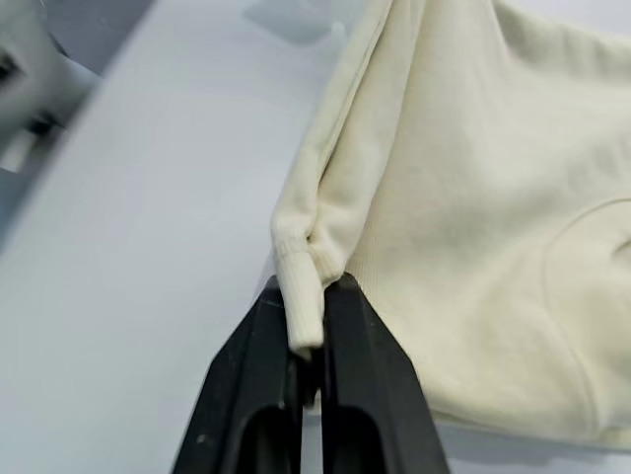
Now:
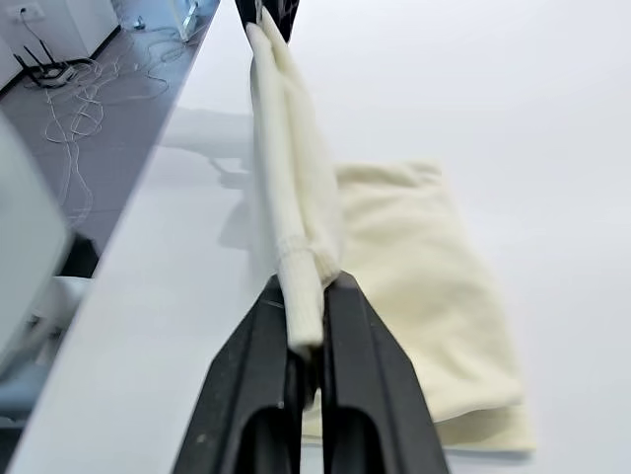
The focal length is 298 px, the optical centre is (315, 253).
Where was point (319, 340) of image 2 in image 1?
on the gripper
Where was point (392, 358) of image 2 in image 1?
on the gripper
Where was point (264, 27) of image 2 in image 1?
out of view
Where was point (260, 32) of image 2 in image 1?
out of view
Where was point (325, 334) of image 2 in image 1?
on the gripper
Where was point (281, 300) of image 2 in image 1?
on the gripper
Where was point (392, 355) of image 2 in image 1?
on the gripper
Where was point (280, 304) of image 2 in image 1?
on the gripper
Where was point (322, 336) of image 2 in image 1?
on the gripper
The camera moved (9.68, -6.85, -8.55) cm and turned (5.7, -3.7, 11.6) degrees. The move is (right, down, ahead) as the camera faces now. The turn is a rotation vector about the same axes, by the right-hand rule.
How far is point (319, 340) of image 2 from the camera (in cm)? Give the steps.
In image 1: it moves with the camera, so can't triangulate
Estimated depth ≈ 6.3 cm
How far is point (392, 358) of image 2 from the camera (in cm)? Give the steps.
In image 1: it moves with the camera, so can't triangulate
Estimated depth ≈ 6.1 cm
